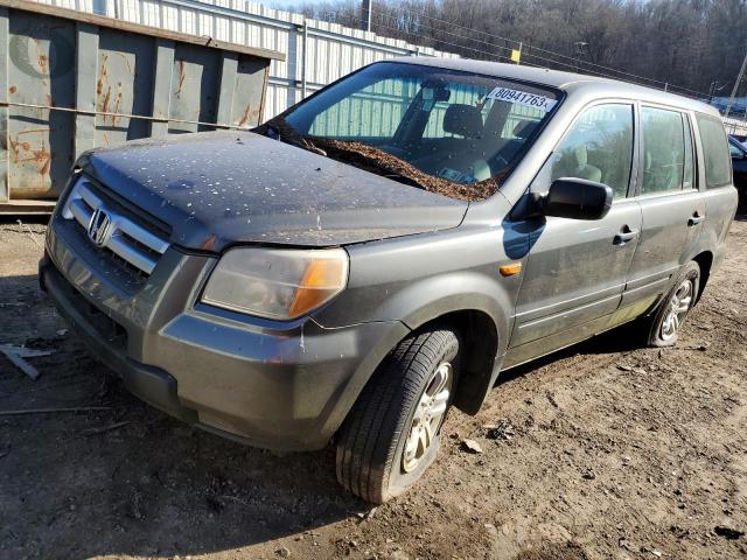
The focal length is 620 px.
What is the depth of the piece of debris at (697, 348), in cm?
503.9
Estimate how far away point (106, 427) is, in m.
2.79
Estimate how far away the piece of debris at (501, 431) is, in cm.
336.0
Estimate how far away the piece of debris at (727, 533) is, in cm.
281.1
